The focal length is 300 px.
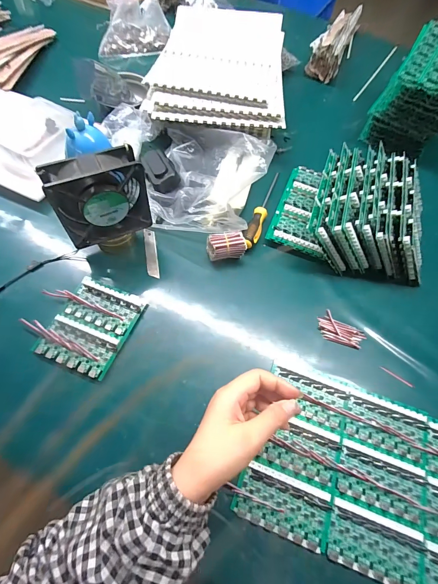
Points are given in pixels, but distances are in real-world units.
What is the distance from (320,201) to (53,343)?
0.435 metres

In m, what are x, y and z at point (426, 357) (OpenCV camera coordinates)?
(0.302, 0.095, 0.431)

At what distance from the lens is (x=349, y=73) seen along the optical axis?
0.727 meters

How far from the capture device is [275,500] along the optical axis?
33.2 cm

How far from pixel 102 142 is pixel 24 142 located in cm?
17.8

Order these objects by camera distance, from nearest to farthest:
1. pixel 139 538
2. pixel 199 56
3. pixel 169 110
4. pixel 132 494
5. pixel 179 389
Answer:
pixel 139 538 < pixel 132 494 < pixel 179 389 < pixel 169 110 < pixel 199 56

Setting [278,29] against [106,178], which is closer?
[106,178]

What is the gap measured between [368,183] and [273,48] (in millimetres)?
411

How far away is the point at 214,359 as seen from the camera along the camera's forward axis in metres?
0.409

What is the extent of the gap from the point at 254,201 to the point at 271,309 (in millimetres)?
218

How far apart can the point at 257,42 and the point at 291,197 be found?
39.2 centimetres

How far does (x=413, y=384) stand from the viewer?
40.1 cm

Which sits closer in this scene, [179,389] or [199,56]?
[179,389]

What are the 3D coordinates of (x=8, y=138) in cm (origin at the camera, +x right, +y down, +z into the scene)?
(-35.6, -25.9, 49.9)

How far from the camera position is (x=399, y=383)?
0.406m

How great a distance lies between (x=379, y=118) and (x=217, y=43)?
0.379 m

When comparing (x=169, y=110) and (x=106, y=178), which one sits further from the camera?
(x=169, y=110)

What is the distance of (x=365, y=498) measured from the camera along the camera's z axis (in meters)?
0.338

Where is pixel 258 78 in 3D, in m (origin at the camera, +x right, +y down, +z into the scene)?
(0.078, -0.420, 0.581)

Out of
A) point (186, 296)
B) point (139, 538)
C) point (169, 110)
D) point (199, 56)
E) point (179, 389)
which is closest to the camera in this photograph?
point (139, 538)

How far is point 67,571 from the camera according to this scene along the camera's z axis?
0.252 metres

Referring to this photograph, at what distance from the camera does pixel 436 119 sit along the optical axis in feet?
1.774

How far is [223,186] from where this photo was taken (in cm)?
54.6
